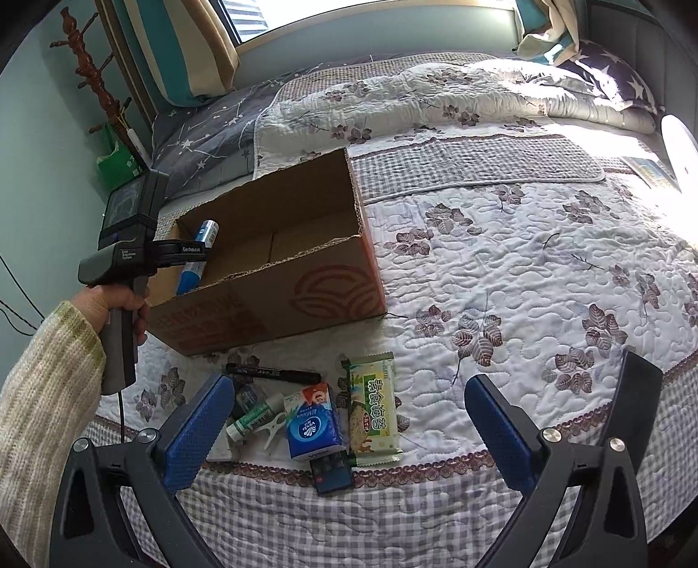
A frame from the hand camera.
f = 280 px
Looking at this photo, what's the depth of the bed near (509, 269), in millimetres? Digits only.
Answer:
312
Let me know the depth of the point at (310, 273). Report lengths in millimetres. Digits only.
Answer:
257
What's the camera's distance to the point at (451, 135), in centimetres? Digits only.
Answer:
53.9
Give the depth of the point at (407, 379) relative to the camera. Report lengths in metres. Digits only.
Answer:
0.272
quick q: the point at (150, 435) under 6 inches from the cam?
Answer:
yes
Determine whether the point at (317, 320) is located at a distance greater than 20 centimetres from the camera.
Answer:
yes
